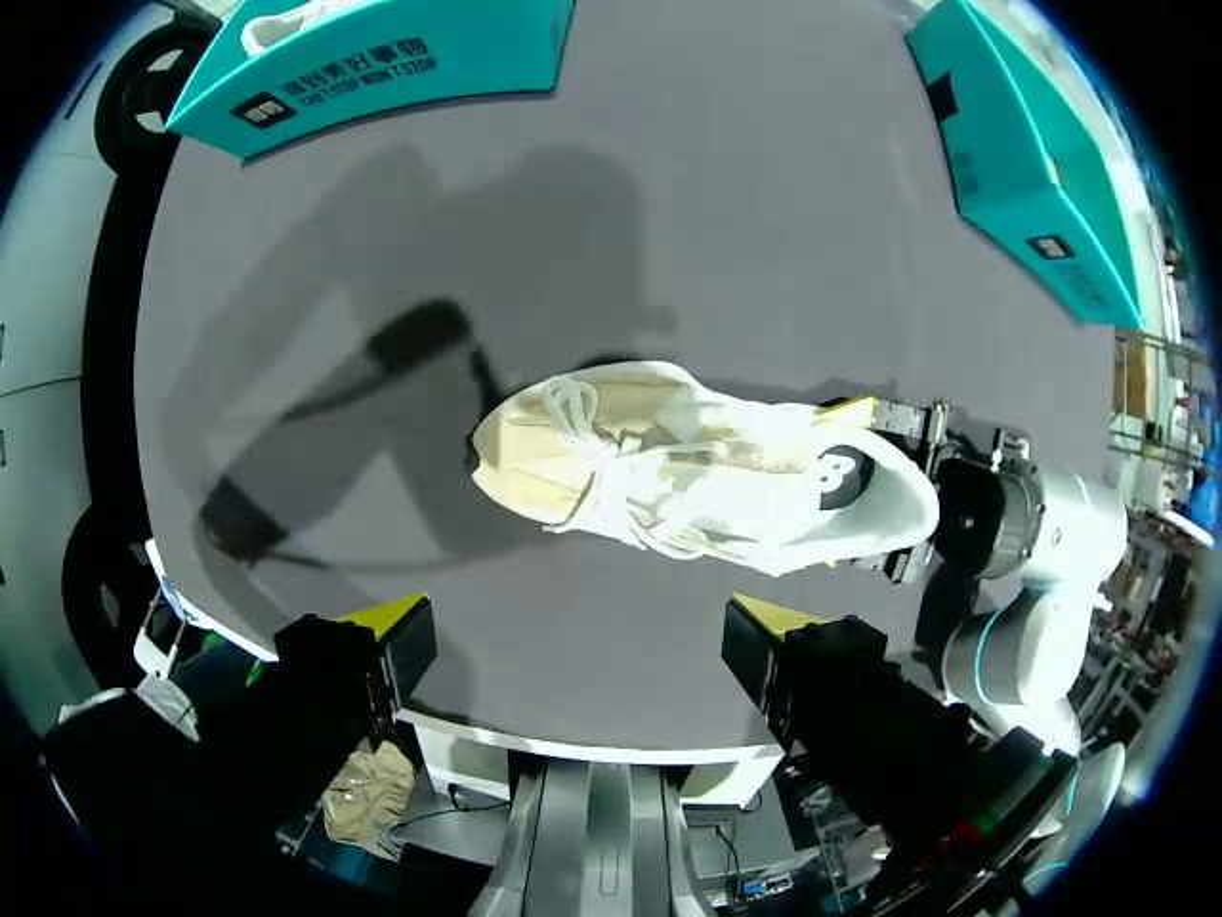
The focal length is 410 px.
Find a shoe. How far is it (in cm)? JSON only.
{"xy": [631, 453], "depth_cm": 19.9}
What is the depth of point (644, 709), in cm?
34.6
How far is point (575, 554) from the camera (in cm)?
30.6
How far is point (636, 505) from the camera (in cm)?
20.0
